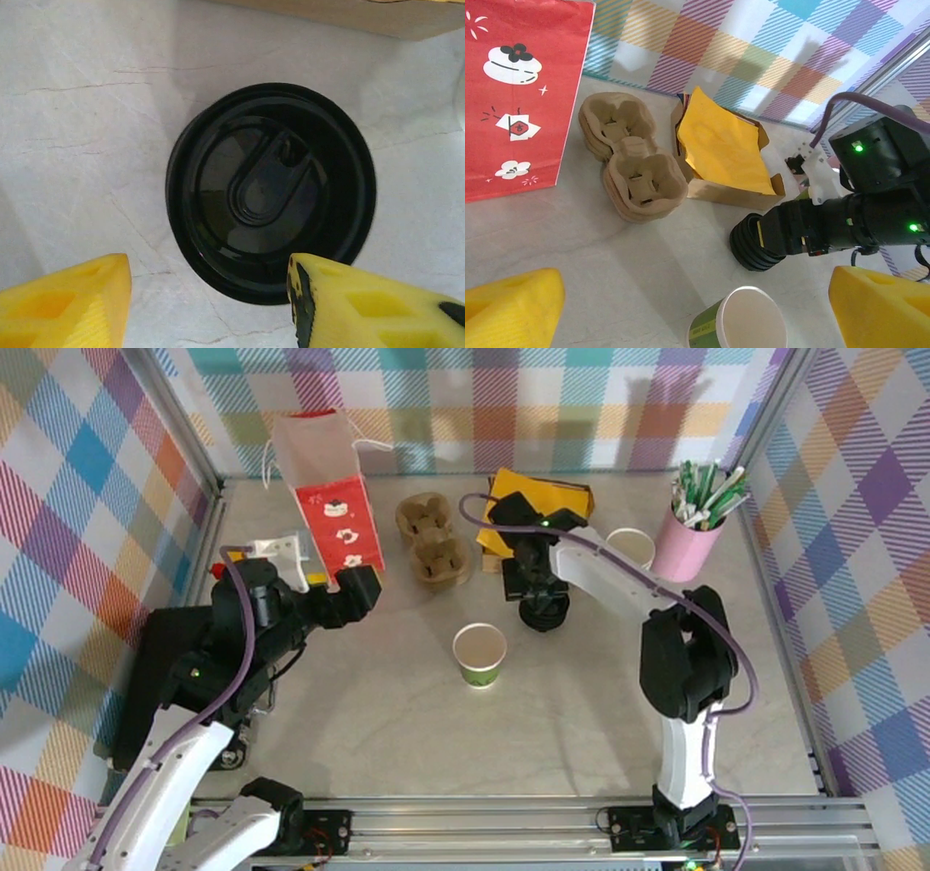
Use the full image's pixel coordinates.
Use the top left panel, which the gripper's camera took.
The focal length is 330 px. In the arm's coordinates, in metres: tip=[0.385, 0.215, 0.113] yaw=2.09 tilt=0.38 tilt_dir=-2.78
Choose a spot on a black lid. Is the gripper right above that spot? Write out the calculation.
Black lid: pixel (271, 192)
Going straight down, the gripper lands at: (200, 214)
Gap right in the picture ≈ 0.037 m
Gap up in the picture ≈ 0.006 m
Picture right, in the arm's axes = (cos(yaw), sin(yaw)) = (cos(2.09), sin(2.09)) = (-0.496, 0.868)
Picture up, in the arm's axes = (-sin(yaw), cos(yaw)) = (-0.868, -0.496)
Move = gap right × picture right + gap up × picture up = 0.037 × (-0.496, 0.868) + 0.006 × (-0.868, -0.496) = (-0.024, 0.029) m
Target = tip + move = (0.385, 0.215) + (-0.024, 0.029) = (0.361, 0.244) m
Distance to move = √((-0.024)² + 0.029²) = 0.038 m
Lined up (within 0.02 m)? 0.038 ≥ 0.02, so no
